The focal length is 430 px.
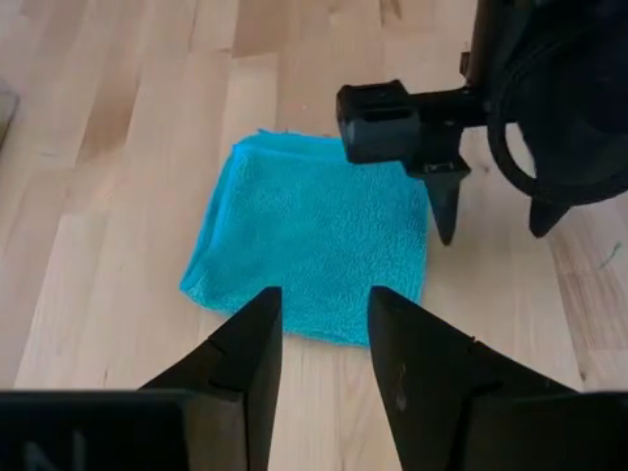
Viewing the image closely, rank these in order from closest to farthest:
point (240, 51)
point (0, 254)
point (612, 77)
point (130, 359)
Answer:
point (612, 77), point (130, 359), point (0, 254), point (240, 51)

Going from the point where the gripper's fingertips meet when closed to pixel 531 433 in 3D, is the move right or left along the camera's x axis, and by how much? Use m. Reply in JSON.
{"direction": "right", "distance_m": 0.022}

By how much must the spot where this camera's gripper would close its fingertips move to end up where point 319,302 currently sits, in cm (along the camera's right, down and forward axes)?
(0.1, 2.4, 17.1)

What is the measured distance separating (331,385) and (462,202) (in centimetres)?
15.5

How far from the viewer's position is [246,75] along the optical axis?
1.276 ft

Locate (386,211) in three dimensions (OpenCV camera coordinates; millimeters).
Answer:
(51, -17, 305)

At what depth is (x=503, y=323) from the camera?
268mm

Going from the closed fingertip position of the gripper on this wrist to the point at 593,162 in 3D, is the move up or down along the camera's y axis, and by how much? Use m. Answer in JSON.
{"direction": "up", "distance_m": 0.047}

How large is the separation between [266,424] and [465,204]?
0.846 feet

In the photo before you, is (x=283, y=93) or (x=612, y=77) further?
(x=283, y=93)

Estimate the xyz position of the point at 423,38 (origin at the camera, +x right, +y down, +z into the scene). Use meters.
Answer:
(0.095, -0.172, 0.378)

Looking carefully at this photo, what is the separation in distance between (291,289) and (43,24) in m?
0.452

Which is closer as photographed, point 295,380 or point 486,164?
point 295,380

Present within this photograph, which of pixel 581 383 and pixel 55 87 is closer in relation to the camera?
pixel 581 383

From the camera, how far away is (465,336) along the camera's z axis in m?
0.079

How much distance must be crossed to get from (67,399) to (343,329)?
0.791ft

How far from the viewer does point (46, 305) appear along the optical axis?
0.317 meters

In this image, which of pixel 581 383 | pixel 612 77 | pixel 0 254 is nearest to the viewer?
pixel 612 77

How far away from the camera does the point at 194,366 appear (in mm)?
65

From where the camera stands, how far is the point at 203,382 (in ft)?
0.196

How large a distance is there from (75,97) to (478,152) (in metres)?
0.382

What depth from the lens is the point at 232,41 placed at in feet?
1.349

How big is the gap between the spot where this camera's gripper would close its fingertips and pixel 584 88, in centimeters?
13.2

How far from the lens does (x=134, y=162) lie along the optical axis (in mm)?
364

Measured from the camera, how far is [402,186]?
0.311 meters

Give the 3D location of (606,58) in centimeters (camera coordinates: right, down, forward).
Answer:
(10.5, -6.4, 15.9)

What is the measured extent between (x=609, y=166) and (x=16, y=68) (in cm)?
54.5
